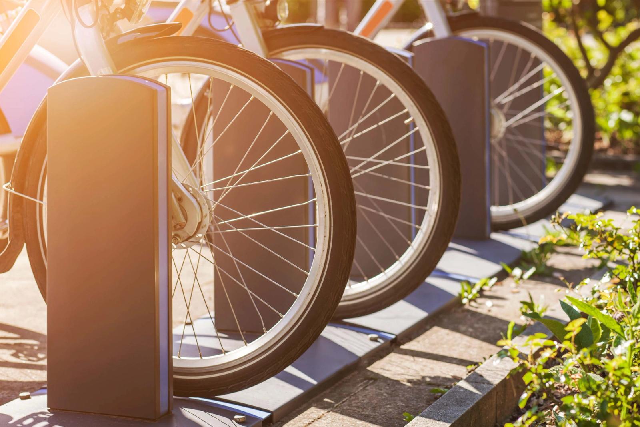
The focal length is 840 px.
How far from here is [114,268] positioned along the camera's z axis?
2107mm

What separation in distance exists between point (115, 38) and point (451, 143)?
4.06 feet

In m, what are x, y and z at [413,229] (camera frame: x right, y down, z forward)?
(0.41, 0.07, 3.66)

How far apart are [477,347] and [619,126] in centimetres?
476

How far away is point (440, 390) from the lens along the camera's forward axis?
2.56 meters

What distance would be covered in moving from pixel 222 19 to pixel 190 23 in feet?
5.11

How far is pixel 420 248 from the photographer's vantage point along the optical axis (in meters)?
3.02

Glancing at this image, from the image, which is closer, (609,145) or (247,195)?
(247,195)

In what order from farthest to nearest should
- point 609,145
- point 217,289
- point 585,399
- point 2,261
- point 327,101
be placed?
point 609,145 → point 327,101 → point 217,289 → point 2,261 → point 585,399

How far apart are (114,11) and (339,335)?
54.4 inches

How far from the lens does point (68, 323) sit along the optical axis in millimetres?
2166

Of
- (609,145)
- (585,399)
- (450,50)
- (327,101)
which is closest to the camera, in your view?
(585,399)

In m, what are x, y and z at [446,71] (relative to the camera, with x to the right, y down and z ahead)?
(0.66, -0.74, 4.38)

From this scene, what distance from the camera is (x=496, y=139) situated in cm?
475

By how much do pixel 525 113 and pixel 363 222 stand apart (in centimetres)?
171

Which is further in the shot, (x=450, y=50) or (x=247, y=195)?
(x=450, y=50)

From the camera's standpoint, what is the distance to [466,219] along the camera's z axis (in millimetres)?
4555

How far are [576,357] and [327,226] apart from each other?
77cm

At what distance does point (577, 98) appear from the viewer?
4.32 m

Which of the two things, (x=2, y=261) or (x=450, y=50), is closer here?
(x=2, y=261)

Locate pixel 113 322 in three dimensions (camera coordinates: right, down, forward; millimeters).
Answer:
(-523, 276, 2131)

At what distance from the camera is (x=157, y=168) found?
205cm

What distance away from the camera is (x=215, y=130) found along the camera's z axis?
9.72 ft
